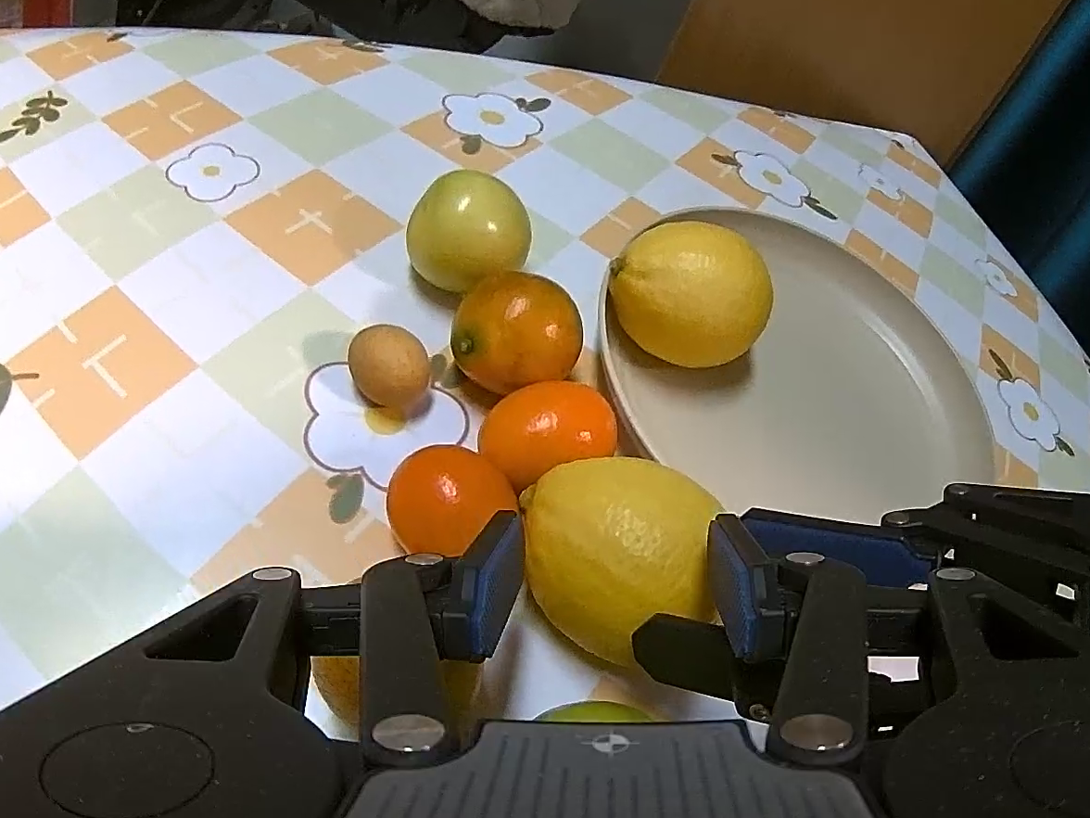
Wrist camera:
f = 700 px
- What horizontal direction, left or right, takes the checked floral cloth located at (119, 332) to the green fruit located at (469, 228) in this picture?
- right
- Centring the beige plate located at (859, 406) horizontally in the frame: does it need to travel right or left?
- left
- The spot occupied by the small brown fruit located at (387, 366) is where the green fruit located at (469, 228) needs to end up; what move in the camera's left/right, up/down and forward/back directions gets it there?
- 1in to the left / 2in down / 1in back
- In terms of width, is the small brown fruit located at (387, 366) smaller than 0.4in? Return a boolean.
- false
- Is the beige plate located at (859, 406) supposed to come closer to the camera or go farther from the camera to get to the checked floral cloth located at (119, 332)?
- closer
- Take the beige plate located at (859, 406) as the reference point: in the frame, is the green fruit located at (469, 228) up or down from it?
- up
